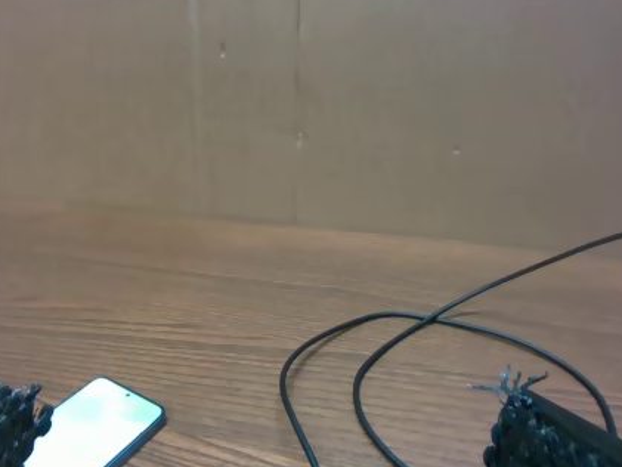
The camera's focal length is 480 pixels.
The phone is positioned to the gripper's left.
For the fingertips to be even with the phone, the arm must advance 0.180m.
